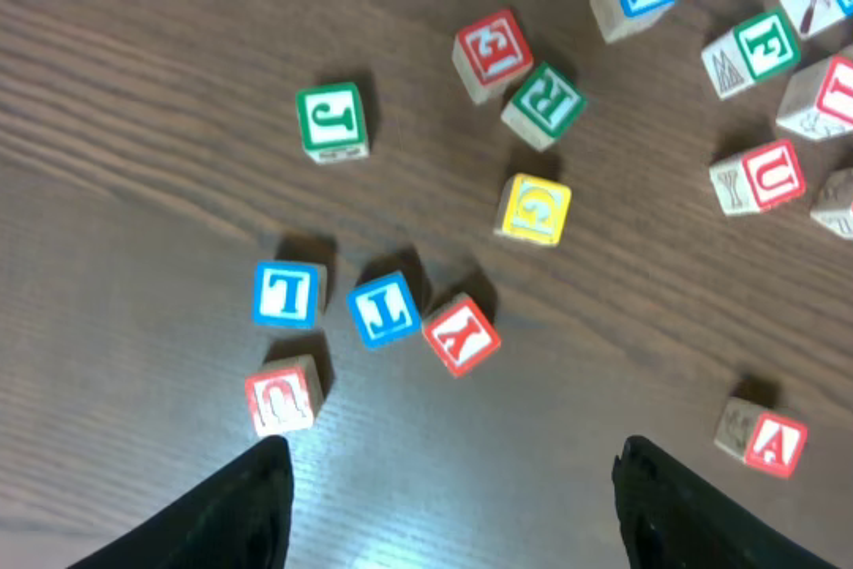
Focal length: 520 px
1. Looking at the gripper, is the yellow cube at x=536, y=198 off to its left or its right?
right
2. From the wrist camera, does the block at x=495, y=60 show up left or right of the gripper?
right
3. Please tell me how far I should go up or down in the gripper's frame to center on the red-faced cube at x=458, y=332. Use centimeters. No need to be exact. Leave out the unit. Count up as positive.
-6
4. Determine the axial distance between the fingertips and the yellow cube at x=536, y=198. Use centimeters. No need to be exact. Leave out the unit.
18
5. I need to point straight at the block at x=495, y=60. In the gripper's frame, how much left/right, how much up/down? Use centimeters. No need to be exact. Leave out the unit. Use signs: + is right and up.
[2, 6]
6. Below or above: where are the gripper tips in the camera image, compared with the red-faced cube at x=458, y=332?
below
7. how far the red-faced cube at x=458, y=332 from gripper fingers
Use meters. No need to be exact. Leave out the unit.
0.17
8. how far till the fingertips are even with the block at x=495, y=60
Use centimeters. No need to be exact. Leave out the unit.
20
